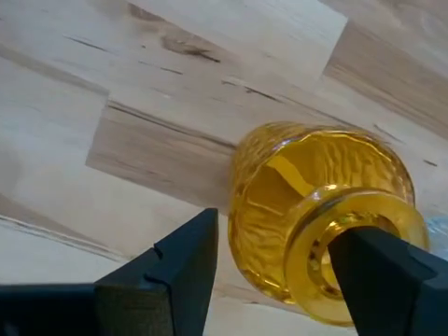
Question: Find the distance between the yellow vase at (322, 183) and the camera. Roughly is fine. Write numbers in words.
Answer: ten centimetres

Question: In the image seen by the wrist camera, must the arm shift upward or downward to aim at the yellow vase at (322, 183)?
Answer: up

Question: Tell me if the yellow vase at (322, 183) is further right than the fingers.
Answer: yes

